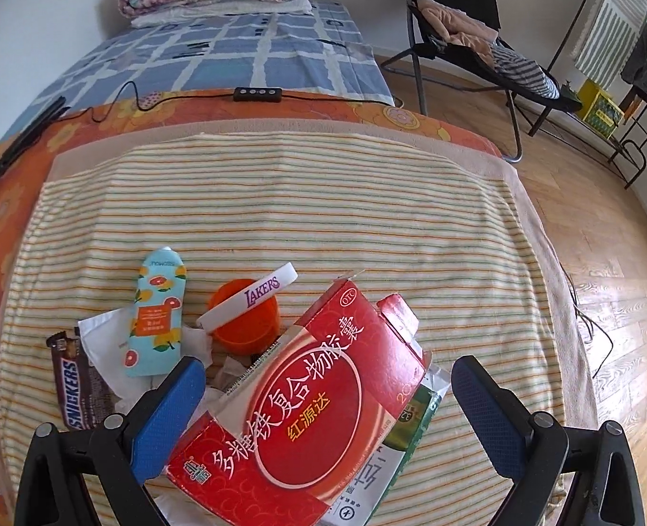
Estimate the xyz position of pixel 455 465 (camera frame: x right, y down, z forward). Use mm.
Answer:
(100, 153, 166)

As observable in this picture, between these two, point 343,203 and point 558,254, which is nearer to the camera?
point 343,203

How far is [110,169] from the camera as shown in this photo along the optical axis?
0.239m

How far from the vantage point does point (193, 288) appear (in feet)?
0.663

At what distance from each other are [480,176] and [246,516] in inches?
16.22

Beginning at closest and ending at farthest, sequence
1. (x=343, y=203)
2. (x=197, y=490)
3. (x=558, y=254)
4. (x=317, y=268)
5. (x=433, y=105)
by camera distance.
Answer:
1. (x=197, y=490)
2. (x=317, y=268)
3. (x=343, y=203)
4. (x=558, y=254)
5. (x=433, y=105)

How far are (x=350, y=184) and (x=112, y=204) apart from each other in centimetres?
23.3

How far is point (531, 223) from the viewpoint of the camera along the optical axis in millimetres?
327

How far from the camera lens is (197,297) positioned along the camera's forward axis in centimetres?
20.0

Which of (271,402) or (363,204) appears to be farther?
(363,204)

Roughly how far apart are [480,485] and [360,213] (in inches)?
10.23

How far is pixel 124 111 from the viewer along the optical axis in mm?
328

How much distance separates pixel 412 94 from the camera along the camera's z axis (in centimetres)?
113.5

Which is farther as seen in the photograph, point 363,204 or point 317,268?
point 363,204

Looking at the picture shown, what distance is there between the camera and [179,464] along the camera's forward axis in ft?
0.303

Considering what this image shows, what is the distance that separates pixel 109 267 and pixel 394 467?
0.848 feet

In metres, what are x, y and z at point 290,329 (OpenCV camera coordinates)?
(-0.016, 0.031, 0.136)

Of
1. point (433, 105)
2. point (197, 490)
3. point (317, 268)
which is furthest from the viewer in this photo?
point (433, 105)

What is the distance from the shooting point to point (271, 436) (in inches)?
4.39

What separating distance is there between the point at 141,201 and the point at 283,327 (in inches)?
6.98

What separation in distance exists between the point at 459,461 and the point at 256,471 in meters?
0.159

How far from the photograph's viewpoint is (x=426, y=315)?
0.724ft

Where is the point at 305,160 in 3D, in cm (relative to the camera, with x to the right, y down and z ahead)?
(-1.8, -10.2, 27.8)
